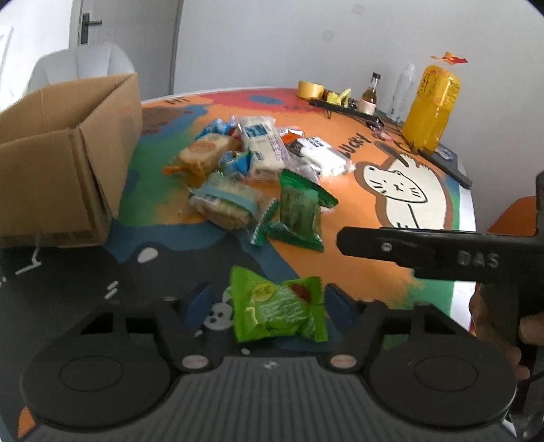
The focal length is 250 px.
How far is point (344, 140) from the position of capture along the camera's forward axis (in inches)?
17.87

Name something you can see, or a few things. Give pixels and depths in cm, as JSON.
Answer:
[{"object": "tape roll", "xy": [311, 90], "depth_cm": 65.5}, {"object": "open cardboard box", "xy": [65, 163], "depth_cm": 11.3}, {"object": "small brown bottle", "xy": [371, 92], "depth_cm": 62.0}, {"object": "bright green snack packet", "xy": [277, 309], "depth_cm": 14.2}, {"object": "tall yellow bottle", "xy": [432, 109], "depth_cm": 50.0}]

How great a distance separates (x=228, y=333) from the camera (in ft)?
0.481

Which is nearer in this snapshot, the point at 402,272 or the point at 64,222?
the point at 64,222

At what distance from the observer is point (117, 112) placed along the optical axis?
0.176m

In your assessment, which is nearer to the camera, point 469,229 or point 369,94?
point 469,229

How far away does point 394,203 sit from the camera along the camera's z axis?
1.013ft

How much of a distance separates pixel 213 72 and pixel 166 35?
638 mm

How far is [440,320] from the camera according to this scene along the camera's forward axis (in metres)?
0.073

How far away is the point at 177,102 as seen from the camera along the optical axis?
0.471 metres

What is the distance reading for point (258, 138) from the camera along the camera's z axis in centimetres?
29.4

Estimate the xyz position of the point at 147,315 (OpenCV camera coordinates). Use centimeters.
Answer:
(-4.5, 3.3, 8.2)

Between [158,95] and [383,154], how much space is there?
6.585ft

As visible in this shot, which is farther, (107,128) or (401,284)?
(401,284)

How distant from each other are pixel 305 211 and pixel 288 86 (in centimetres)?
118.0

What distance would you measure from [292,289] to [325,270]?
0.195ft

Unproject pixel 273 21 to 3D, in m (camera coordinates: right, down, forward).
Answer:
(0.023, -1.077, 0.999)

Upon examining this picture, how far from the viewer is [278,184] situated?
27.9cm
